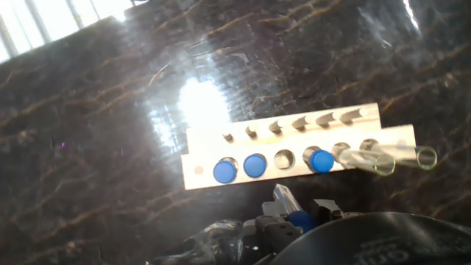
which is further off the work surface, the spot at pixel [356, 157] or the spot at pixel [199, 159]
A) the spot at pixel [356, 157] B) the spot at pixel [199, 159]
A)
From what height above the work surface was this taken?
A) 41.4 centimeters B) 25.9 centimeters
A)
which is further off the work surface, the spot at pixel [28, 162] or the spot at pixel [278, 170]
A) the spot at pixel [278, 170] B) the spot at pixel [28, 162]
A)
